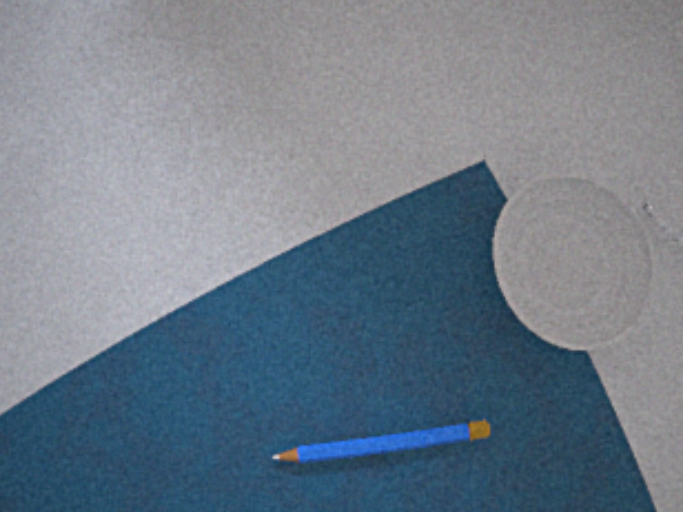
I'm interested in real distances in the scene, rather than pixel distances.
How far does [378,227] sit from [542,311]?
3.86 inches

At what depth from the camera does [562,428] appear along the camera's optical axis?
0.745 ft

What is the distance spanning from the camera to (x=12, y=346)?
251 millimetres

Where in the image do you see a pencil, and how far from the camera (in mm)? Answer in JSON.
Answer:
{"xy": [386, 444], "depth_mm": 222}

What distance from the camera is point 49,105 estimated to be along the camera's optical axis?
0.951ft

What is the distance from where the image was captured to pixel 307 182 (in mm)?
266

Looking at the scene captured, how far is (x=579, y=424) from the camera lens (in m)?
0.23

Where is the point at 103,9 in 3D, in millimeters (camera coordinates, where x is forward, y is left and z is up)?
(308, 184, 190)

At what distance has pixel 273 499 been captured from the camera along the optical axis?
0.23 metres

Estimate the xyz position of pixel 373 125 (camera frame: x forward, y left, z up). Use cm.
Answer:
(27.3, -1.7, 7.6)

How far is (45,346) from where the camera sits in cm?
25.0

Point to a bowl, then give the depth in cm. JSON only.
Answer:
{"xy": [575, 260], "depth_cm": 24.5}

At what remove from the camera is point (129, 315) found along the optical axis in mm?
252
